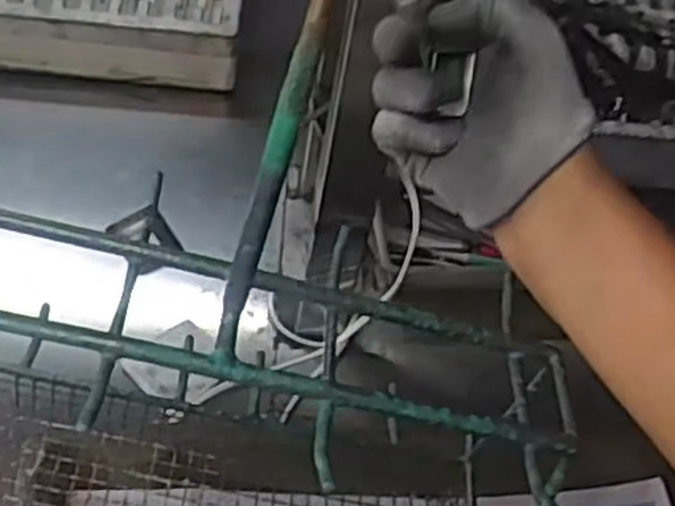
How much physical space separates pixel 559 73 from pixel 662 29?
2.819ft

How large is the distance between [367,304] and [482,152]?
8.3 centimetres

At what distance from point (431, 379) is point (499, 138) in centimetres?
51.6

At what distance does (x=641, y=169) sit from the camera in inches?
41.39

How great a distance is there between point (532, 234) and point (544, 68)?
6.8 centimetres

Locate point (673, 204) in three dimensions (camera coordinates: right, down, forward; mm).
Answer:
(401, -54, 1095)

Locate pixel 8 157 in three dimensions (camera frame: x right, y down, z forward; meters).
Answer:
(-0.387, -0.111, 1.007)

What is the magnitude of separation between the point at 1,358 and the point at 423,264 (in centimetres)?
57.2

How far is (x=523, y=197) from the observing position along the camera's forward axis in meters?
0.383

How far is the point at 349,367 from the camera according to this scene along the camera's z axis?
908 mm

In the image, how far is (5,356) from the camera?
18.29 inches

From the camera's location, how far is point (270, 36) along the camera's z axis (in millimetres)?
1227

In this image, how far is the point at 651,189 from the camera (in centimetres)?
105.9

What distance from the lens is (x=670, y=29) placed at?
1149 mm

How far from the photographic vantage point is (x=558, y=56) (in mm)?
373

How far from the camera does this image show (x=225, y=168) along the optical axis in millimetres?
1056

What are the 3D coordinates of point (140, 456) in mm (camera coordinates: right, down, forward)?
(-115, 119, 488)

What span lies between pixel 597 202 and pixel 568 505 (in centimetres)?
44.7
